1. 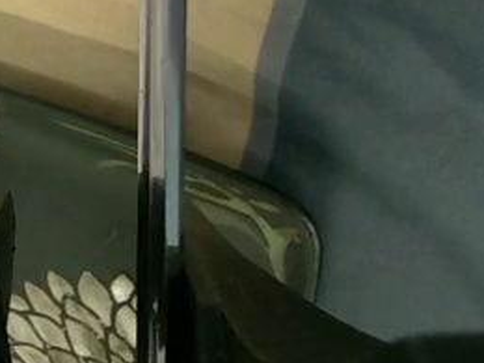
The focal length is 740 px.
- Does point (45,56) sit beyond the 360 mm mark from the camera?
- No
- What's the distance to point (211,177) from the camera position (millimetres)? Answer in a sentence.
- It's roughly 203 mm from the lens.
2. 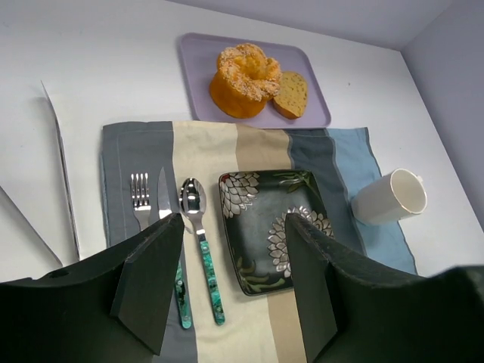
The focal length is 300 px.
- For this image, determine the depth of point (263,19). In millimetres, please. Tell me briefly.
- 692 mm, roughly.
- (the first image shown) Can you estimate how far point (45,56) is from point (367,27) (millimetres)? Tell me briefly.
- Just about 99 mm.
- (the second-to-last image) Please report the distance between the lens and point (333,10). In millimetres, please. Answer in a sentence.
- Point (333,10) sits about 179 mm away.
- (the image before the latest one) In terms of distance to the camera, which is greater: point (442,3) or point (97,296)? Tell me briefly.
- Looks like point (97,296).
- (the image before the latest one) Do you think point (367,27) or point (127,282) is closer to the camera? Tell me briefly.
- Point (367,27), I think.
